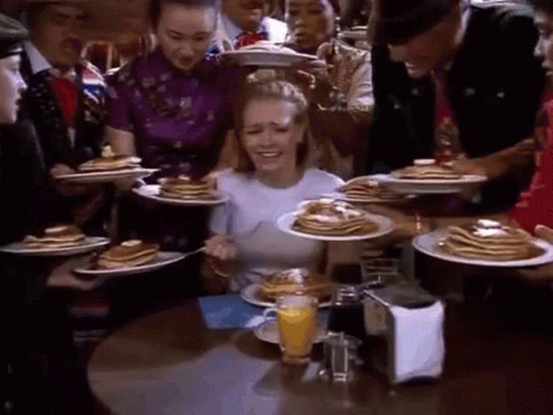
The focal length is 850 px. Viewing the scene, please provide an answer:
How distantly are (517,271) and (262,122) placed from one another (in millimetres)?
690

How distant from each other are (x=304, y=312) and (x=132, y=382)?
0.30 meters

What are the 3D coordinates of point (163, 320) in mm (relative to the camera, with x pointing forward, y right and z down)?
(1641, -218, 218)

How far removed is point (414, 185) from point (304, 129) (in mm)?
492

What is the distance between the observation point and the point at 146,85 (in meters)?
2.25

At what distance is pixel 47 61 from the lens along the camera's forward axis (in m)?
2.26

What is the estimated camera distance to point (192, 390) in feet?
4.29

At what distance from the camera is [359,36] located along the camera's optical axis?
99.2 inches

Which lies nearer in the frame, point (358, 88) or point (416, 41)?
point (416, 41)

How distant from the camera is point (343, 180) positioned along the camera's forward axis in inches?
94.5

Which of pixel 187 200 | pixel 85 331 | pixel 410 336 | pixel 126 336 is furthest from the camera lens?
pixel 85 331

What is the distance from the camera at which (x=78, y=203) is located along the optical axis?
2.25m

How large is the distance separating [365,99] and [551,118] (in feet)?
2.29

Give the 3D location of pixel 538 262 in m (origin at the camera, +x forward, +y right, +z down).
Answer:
(1.46, 0.45, 0.09)

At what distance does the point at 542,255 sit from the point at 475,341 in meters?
0.19

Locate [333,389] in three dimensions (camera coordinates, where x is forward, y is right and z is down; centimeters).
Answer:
(132, 9, 28)

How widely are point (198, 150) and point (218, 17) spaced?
372mm

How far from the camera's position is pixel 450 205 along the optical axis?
82.6 inches

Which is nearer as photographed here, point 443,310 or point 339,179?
point 443,310

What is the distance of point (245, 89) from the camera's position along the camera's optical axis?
2201 millimetres

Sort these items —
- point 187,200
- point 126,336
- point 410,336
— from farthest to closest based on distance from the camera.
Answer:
point 187,200 → point 126,336 → point 410,336

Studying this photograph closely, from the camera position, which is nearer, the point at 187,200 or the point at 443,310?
the point at 443,310

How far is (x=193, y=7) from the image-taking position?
2133 millimetres
